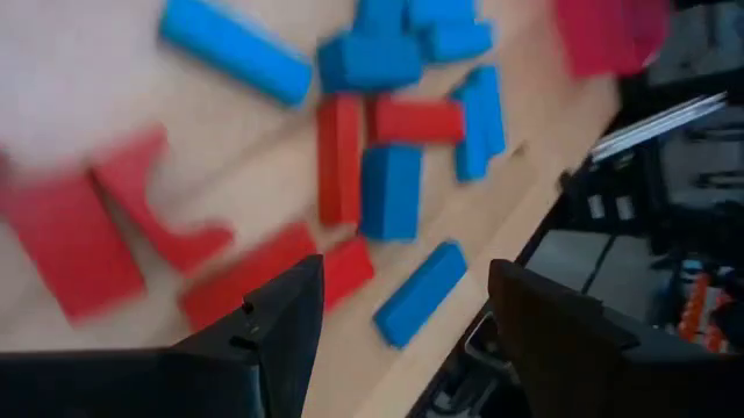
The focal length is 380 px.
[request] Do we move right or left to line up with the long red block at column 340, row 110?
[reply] Left
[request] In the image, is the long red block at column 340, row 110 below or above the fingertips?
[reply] Above
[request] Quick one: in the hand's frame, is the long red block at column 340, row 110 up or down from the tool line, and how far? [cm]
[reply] Up: 3.7 cm
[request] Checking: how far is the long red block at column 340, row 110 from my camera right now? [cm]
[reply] 21.7 cm
